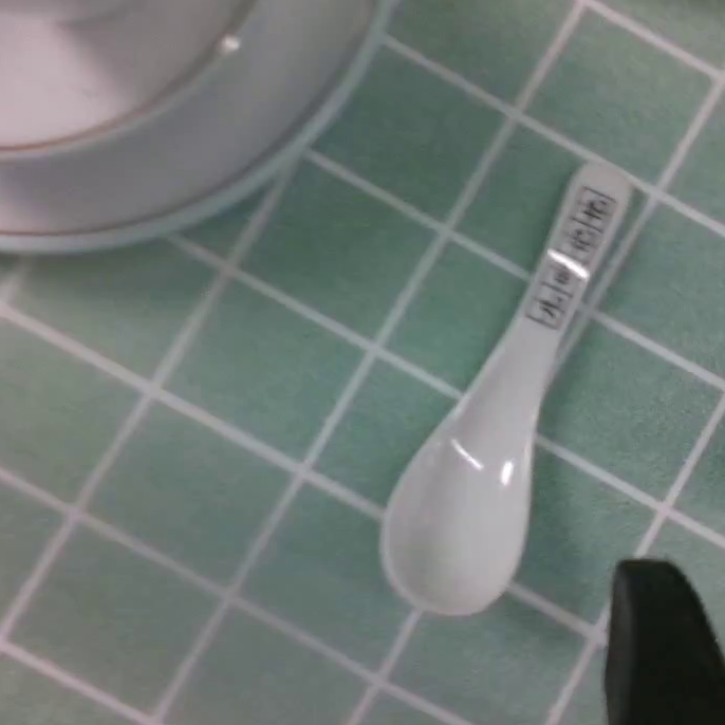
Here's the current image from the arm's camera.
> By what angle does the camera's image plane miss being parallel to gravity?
Around 86 degrees.
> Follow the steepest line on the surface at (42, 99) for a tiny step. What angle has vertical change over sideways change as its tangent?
Around 12 degrees.
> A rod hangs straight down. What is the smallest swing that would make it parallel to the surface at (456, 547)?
Around 68 degrees.
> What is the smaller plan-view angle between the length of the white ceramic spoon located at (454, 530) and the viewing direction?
Around 20 degrees.
